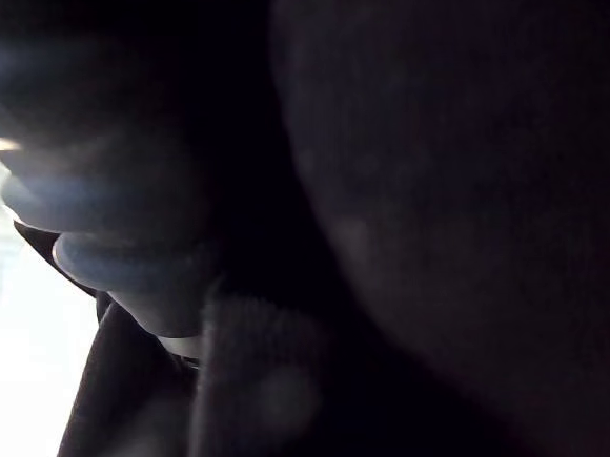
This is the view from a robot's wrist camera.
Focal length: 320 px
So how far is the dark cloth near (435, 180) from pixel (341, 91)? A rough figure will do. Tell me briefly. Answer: Straight line: 2 cm.
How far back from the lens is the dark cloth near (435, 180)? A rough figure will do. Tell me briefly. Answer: About 5 cm.
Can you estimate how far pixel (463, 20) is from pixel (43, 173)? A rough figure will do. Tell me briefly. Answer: I'd say 6 cm.
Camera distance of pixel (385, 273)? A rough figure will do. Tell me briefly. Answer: Approximately 5 cm.
